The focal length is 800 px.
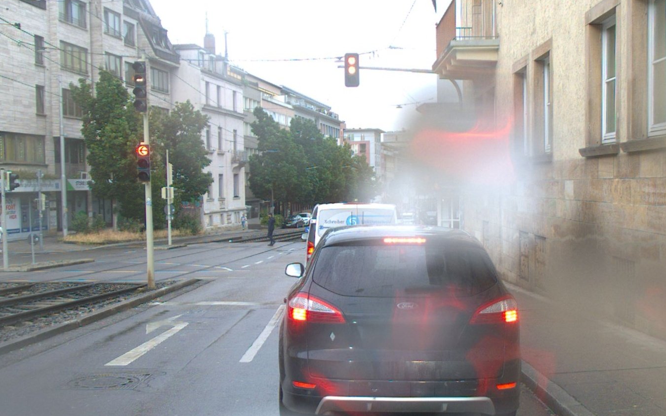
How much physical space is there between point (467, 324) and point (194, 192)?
61547mm

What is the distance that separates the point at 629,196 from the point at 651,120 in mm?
959

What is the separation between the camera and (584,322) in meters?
10.5

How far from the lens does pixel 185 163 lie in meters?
63.3

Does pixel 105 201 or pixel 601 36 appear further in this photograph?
pixel 105 201

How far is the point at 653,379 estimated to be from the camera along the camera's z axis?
22.3ft

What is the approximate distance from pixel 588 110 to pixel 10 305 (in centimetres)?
1203

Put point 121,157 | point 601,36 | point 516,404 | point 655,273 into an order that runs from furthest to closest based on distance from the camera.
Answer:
1. point 121,157
2. point 601,36
3. point 655,273
4. point 516,404

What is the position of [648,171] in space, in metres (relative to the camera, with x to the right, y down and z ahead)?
(3.82, -0.42, 9.50)

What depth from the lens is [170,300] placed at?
15893 mm

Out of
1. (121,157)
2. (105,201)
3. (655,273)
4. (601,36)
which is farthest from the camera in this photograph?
(105,201)

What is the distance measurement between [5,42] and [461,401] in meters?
51.0

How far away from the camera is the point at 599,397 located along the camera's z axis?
6311 mm

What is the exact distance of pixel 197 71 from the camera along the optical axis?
72447mm

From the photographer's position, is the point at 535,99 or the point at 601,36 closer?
the point at 601,36

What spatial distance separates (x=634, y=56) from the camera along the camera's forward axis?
9896 mm

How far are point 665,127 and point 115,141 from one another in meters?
46.2

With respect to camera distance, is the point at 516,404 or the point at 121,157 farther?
the point at 121,157

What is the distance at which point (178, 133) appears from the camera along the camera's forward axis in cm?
7292

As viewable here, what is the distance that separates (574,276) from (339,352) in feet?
27.5

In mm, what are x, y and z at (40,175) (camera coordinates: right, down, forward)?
(-16401, -1720, 45715)

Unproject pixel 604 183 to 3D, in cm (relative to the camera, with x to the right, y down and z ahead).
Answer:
(382, -33, 1105)

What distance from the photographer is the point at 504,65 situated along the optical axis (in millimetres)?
18095
